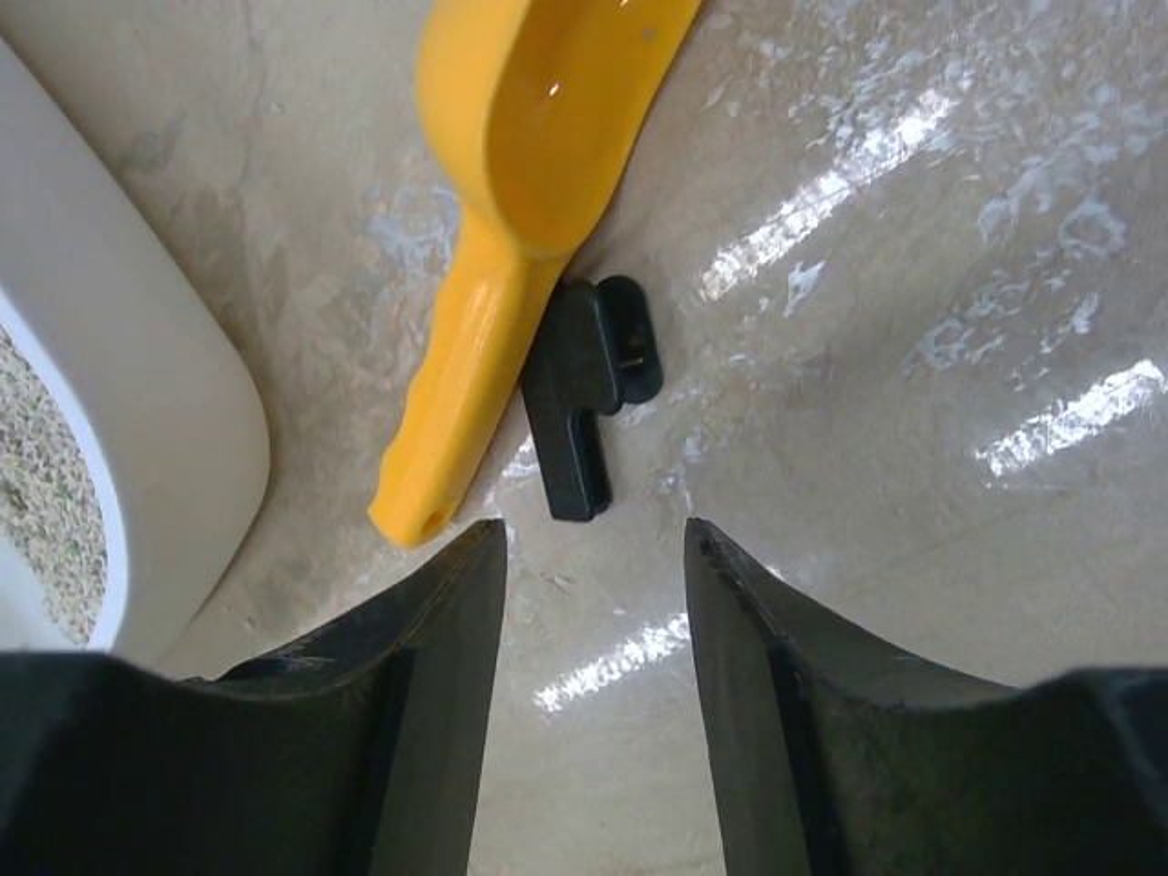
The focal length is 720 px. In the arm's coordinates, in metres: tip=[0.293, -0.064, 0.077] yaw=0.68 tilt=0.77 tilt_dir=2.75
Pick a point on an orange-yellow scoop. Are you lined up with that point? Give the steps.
Orange-yellow scoop: pixel (537, 90)
Spot straight below the gripper: (690, 465)
Error right in the image ≈ -0.020 m
Error up in the image ≈ 0.091 m
Image right, in the arm's axes = (cos(yaw), sin(yaw)) = (cos(0.68), sin(0.68)) = (0.778, 0.629)
Image up, in the arm's axes = (-sin(yaw), cos(yaw)) = (-0.629, 0.778)
Move = error right × image right + error up × image up = -0.020 × (0.778, 0.629) + 0.091 × (-0.629, 0.778) = (-0.073, 0.058) m
New position = tip + move = (0.293, -0.064) + (-0.073, 0.058) = (0.220, -0.006) m
Distance to move = √((-0.073)² + 0.058²) = 0.093 m
Lined up (within 0.02 m)? 0.093 ≥ 0.02, so no
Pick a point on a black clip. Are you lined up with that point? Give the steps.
Black clip: pixel (594, 364)
Spot straight below the gripper: (690, 465)
Error right in the image ≈ -0.021 m
Error up in the image ≈ 0.030 m
Image right, in the arm's axes = (cos(yaw), sin(yaw)) = (cos(0.68), sin(0.68)) = (0.778, 0.629)
Image up, in the arm's axes = (-sin(yaw), cos(yaw)) = (-0.629, 0.778)
Move = error right × image right + error up × image up = -0.021 × (0.778, 0.629) + 0.030 × (-0.629, 0.778) = (-0.035, 0.010) m
New position = tip + move = (0.293, -0.064) + (-0.035, 0.010) = (0.258, -0.054) m
Distance to move = √((-0.035)² + 0.010²) = 0.036 m
Lined up (within 0.02 m)? 0.036 ≥ 0.02, so no
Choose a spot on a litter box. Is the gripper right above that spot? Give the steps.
Litter box: pixel (156, 396)
Spot straight below the gripper: (690, 465)
Error right in the image ≈ -0.145 m
Error up in the image ≈ 0.020 m
Image right, in the arm's axes = (cos(yaw), sin(yaw)) = (cos(0.68), sin(0.68)) = (0.778, 0.629)
Image up, in the arm's axes = (-sin(yaw), cos(yaw)) = (-0.629, 0.778)
Move = error right × image right + error up × image up = -0.145 × (0.778, 0.629) + 0.020 × (-0.629, 0.778) = (-0.125, -0.076) m
New position = tip + move = (0.293, -0.064) + (-0.125, -0.076) = (0.168, -0.140) m
Distance to move = √((-0.125)² + (-0.076)²) = 0.146 m
Lined up (within 0.02 m)? 0.146 ≥ 0.02, so no
